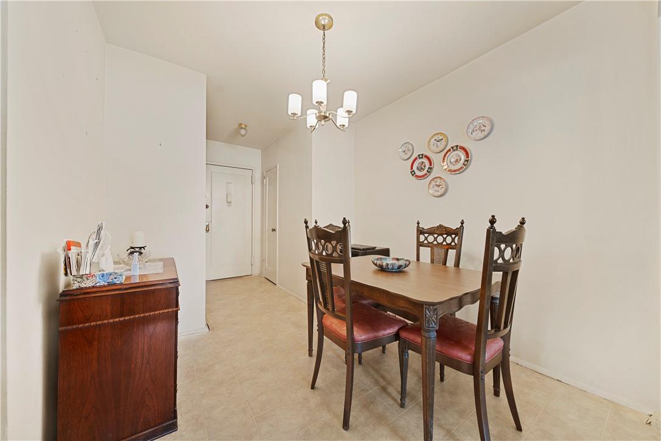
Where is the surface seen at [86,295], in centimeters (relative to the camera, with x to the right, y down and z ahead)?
(-112, 34, 116)

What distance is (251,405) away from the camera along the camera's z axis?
5.04 ft

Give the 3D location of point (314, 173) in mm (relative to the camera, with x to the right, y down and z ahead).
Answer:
(-213, -647, 3465)

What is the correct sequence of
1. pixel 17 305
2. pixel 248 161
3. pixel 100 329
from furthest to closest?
pixel 248 161
pixel 100 329
pixel 17 305

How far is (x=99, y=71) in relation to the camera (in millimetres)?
1979

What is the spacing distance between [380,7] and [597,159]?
70.0 inches

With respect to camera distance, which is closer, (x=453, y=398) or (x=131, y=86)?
(x=453, y=398)

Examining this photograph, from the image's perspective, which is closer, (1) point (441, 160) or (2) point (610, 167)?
(2) point (610, 167)

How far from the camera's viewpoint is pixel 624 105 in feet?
5.14

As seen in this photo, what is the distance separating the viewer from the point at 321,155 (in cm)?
353

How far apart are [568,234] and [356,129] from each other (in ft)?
9.26

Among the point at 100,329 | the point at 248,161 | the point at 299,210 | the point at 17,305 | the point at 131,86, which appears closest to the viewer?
the point at 17,305

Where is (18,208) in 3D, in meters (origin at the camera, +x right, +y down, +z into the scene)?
(-1.16, -0.04, 0.94)

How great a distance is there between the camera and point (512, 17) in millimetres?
1835

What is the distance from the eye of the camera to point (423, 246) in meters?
2.38

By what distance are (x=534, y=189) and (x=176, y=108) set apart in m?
3.22

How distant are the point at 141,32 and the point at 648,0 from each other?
11.2ft

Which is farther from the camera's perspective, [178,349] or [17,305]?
[178,349]

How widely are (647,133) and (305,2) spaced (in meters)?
2.25

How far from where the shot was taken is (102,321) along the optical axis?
119 cm

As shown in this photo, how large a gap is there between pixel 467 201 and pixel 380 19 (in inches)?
65.7

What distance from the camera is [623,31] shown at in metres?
1.57

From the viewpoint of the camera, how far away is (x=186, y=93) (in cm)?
249
